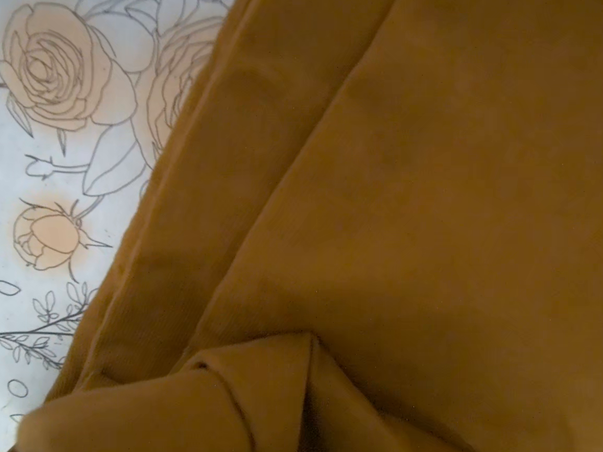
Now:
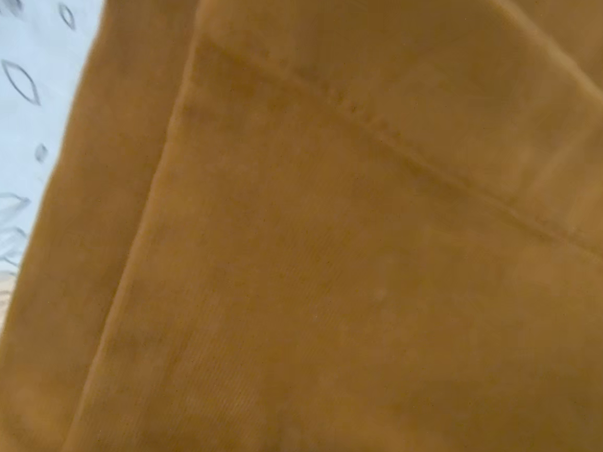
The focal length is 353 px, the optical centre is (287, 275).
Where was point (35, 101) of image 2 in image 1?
out of view
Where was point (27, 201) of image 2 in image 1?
out of view
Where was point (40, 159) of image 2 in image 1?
out of view
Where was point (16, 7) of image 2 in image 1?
out of view
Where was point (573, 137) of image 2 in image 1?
out of view
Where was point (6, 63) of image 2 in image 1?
out of view
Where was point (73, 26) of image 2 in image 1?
out of view
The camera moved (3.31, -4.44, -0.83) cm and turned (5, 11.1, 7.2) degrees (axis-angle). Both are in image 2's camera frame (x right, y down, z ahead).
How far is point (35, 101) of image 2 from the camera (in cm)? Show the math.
Match in image 1: out of view, so can't triangulate
Estimated depth ≈ 8.4 cm
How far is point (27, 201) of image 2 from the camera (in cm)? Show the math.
Match in image 1: out of view, so can't triangulate
Estimated depth ≈ 8.7 cm
